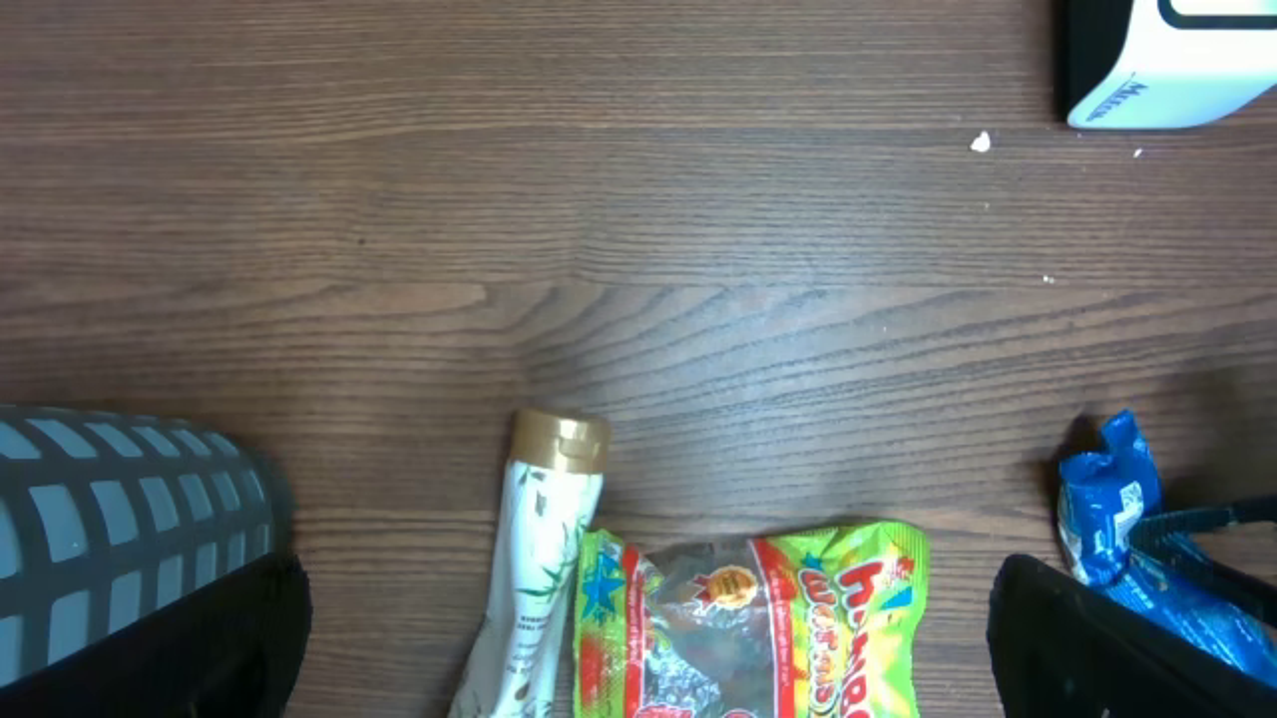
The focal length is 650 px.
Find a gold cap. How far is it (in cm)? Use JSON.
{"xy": [561, 439], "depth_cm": 30.3}
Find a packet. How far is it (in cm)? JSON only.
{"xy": [747, 627], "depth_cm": 30.5}
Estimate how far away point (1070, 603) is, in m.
0.071
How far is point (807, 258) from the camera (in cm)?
35.8
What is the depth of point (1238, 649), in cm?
29.8
